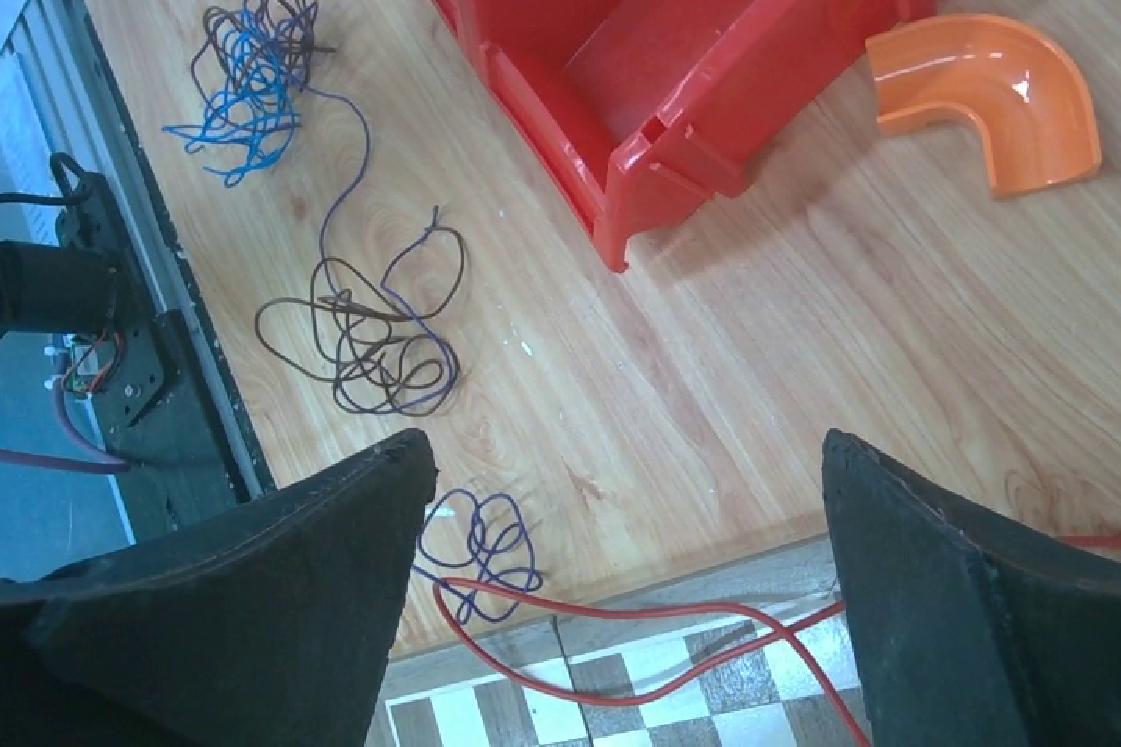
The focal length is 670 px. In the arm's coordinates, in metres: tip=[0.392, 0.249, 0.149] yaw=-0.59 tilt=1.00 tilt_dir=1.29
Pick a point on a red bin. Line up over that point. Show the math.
Red bin: at (646, 86)
Where the gripper would land: (779, 427)
Gap right in the image ≈ -0.056 m
Gap up in the image ≈ 0.150 m
Image right, in the arm's axes = (cos(yaw), sin(yaw)) = (cos(-0.59), sin(-0.59)) = (0.831, -0.556)
Image up, in the arm's axes = (-sin(yaw), cos(yaw)) = (0.556, 0.831)
Move = gap right × image right + gap up × image up = -0.056 × (0.831, -0.556) + 0.150 × (0.556, 0.831) = (0.037, 0.156) m
Target = tip + move = (0.392, 0.249) + (0.037, 0.156) = (0.429, 0.405) m
Distance to move = √(0.037² + 0.156²) = 0.160 m
Lined up already (within 0.02 m)? 0.160 ≥ 0.02, so no
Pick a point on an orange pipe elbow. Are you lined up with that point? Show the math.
Orange pipe elbow: at (977, 71)
Where the gripper would land: (779, 427)
Gap right in the image ≈ 0.076 m
Gap up in the image ≈ 0.121 m
Image right, in the arm's axes = (cos(yaw), sin(yaw)) = (cos(-0.59), sin(-0.59)) = (0.831, -0.556)
Image up, in the arm's axes = (-sin(yaw), cos(yaw)) = (0.556, 0.831)
Move = gap right × image right + gap up × image up = 0.076 × (0.831, -0.556) + 0.121 × (0.556, 0.831) = (0.130, 0.058) m
Target = tip + move = (0.392, 0.249) + (0.130, 0.058) = (0.522, 0.307) m
Distance to move = √(0.130² + 0.058²) = 0.142 m
Lined up (within 0.02 m)? 0.142 ≥ 0.02, so no
